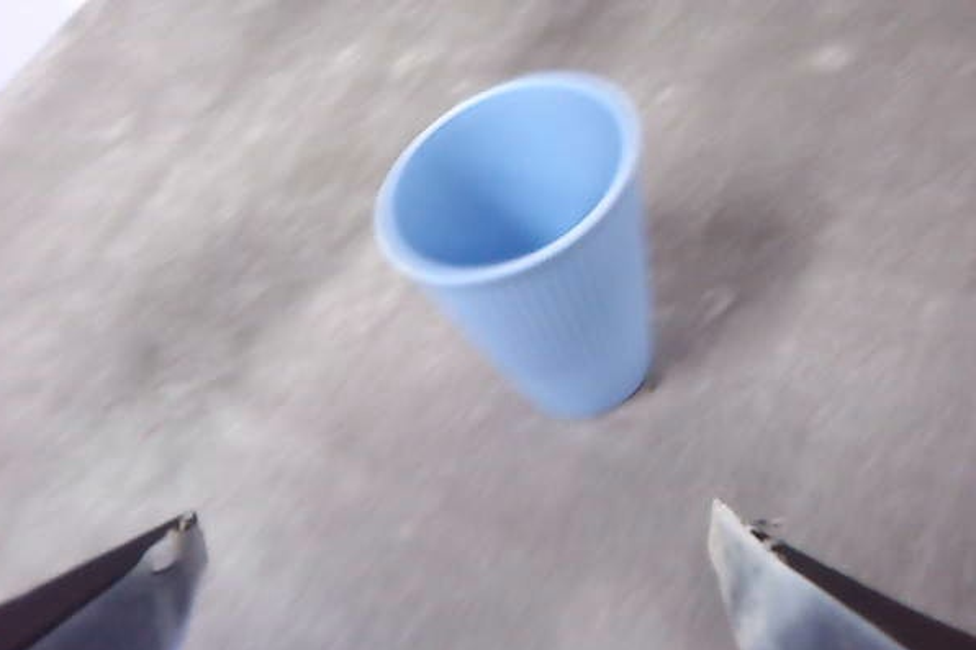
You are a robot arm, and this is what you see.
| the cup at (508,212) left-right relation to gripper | right |
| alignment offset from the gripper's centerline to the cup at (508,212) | right: 1.7 centimeters, up: 3.4 centimeters |
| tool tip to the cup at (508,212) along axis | 17.3 centimeters |
